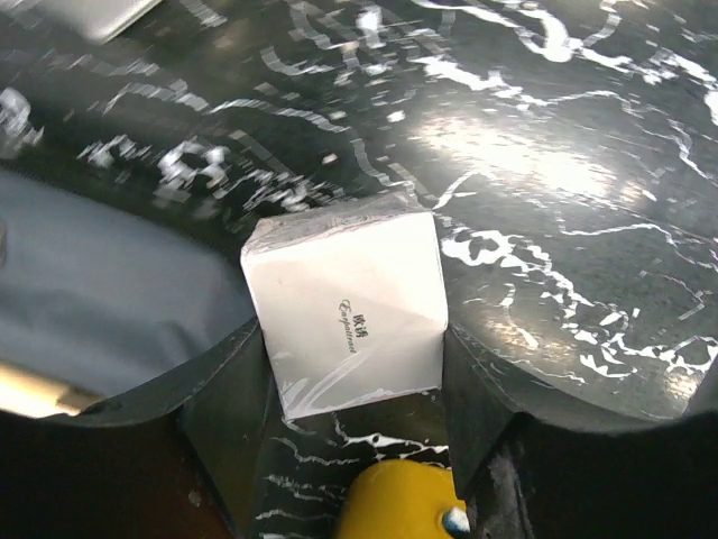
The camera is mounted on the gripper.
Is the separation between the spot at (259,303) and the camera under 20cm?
Yep
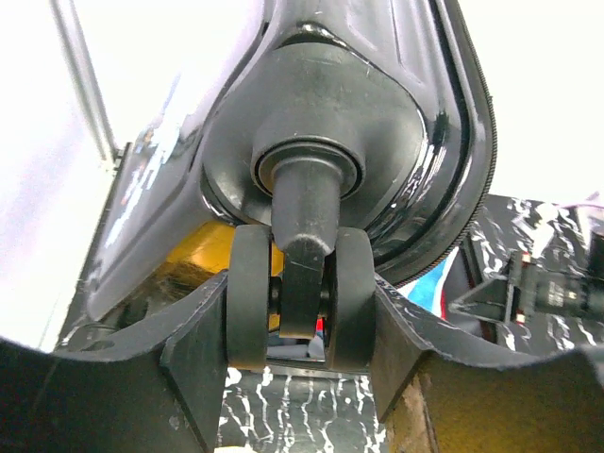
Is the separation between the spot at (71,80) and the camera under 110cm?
Yep
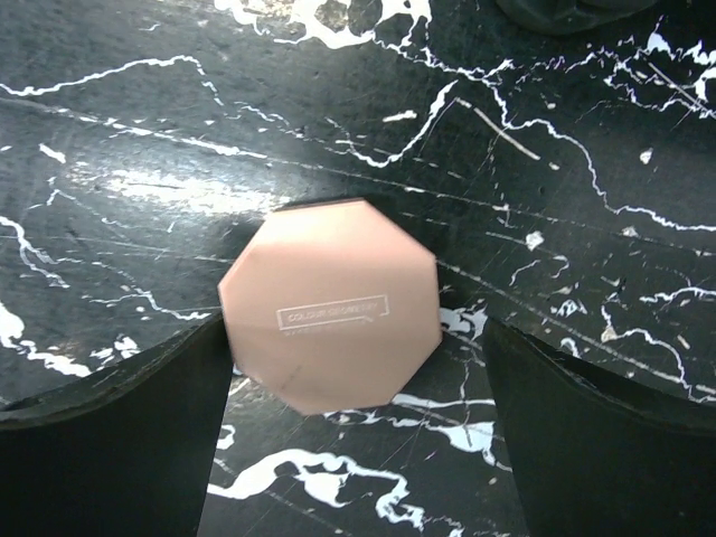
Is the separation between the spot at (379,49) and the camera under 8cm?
Nope
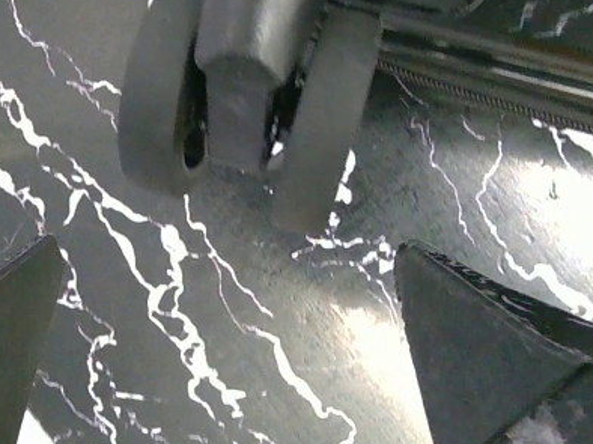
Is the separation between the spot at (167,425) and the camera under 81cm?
Yep
